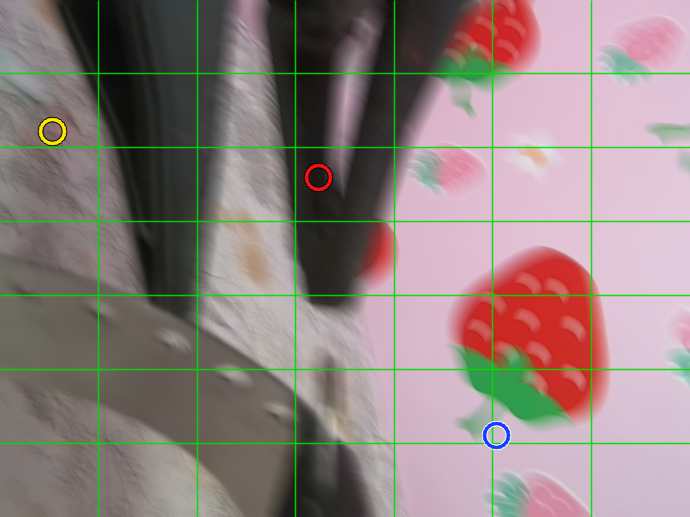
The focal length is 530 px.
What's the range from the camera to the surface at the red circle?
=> about 0.115m
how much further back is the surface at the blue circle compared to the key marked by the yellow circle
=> about 0.305m
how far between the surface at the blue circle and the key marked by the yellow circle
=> about 0.544m
